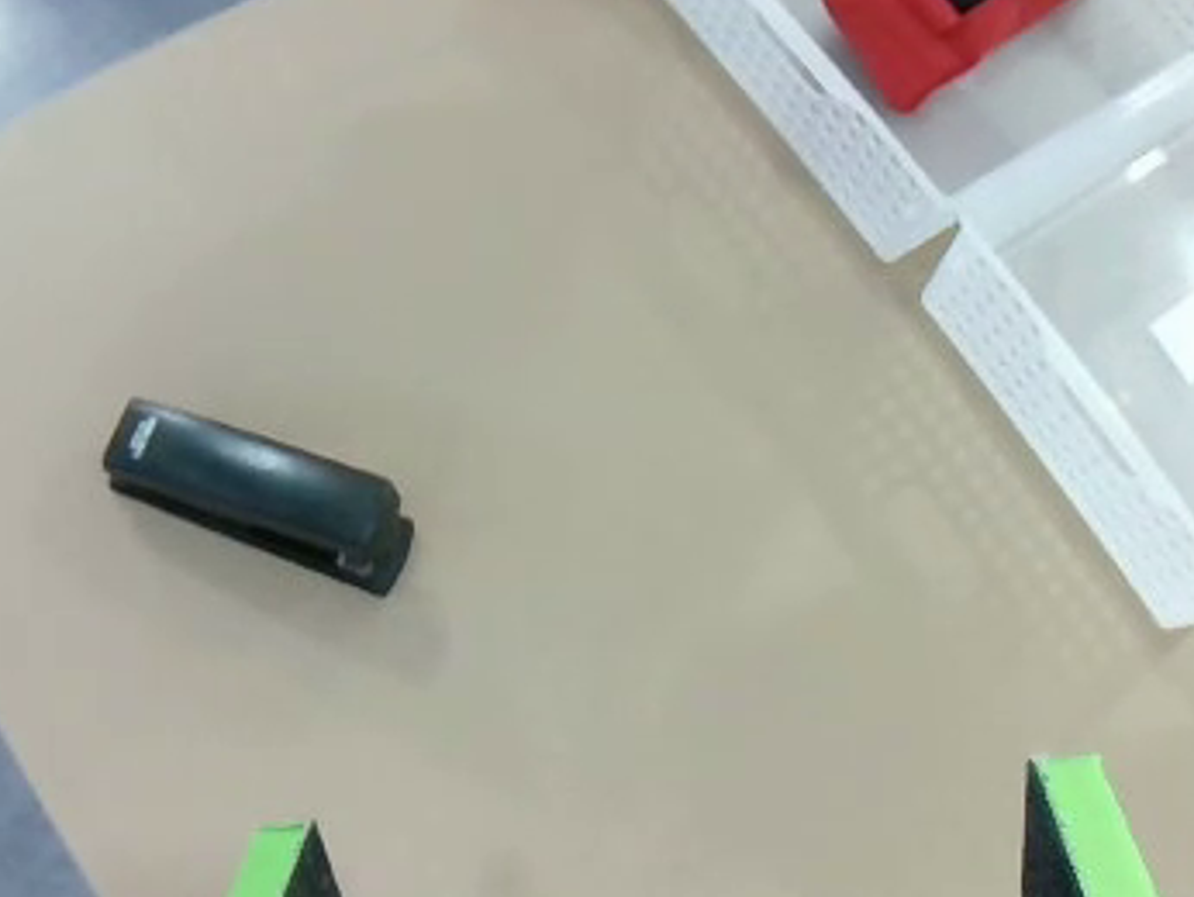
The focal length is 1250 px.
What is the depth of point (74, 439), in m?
0.481
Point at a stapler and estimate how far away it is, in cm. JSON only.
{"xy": [260, 495], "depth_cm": 43.4}
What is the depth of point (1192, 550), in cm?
47.5
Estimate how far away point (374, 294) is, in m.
0.522
